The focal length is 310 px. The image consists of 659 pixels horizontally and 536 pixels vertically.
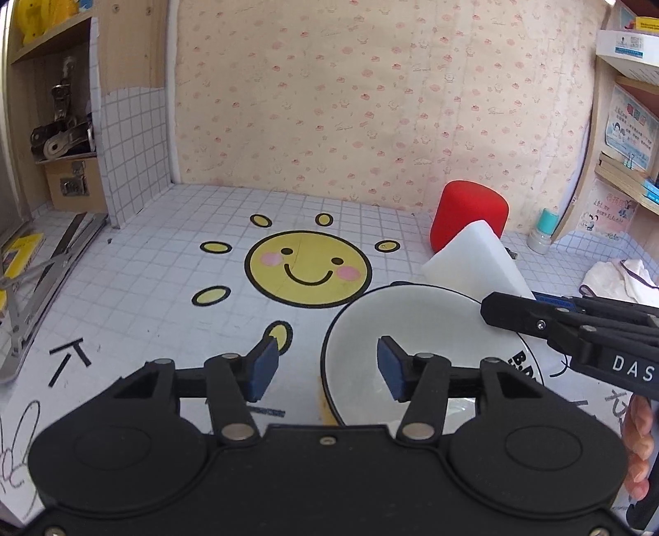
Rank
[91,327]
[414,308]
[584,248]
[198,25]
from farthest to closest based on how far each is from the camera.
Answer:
[584,248] > [198,25] > [91,327] > [414,308]

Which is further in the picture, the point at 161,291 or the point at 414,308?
the point at 161,291

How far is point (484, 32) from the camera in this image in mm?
246

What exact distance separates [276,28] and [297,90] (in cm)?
8.6

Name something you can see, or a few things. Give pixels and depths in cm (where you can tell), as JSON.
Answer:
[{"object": "red speaker", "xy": [470, 215]}, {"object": "folded metal stand", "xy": [33, 268]}, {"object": "white cloth", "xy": [618, 276]}, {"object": "bowl", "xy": [433, 342], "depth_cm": 16.3}, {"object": "teal-capped bottle", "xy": [542, 235], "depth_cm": 35.9}]

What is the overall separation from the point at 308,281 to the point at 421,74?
276mm

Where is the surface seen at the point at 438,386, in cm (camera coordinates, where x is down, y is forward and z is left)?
(3.2, 7.5, -3.0)

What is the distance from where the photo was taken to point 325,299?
252 millimetres

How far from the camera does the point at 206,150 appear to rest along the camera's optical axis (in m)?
0.383

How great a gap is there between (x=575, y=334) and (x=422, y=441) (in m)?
0.098

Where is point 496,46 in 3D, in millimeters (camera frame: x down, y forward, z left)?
(-272, 254, -206)

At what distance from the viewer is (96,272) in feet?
0.780

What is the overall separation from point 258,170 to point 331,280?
8.54 inches

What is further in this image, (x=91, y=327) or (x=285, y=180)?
(x=285, y=180)

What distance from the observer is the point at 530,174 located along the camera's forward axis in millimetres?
354

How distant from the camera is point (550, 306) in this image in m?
0.123

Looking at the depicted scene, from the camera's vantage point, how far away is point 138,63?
24.8 cm

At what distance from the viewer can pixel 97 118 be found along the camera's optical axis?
0.726ft
